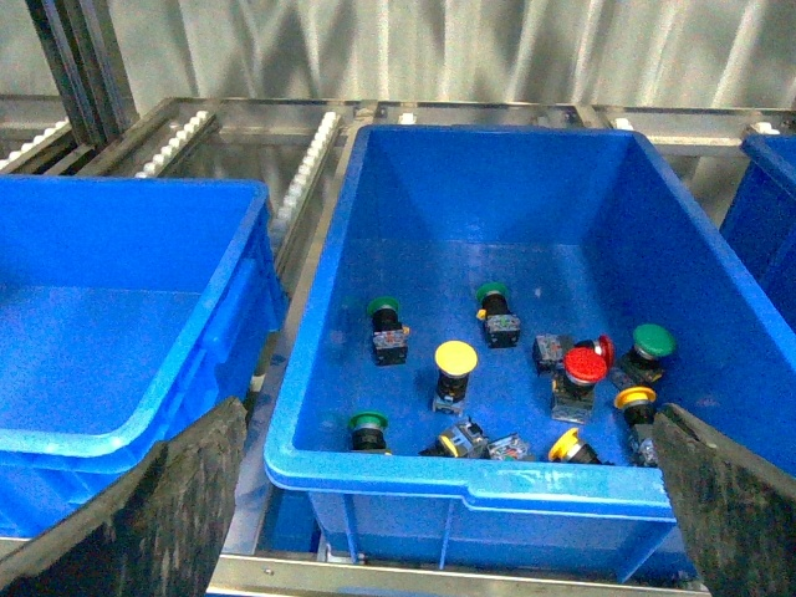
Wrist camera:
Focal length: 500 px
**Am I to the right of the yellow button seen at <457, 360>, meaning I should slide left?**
No

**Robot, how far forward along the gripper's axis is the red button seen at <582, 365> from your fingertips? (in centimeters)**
Around 29.0cm

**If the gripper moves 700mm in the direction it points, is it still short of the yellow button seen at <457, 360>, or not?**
No

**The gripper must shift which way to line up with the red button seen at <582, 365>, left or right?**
Right

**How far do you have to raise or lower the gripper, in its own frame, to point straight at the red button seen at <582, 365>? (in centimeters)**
20.8cm down

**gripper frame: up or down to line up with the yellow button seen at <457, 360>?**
Down

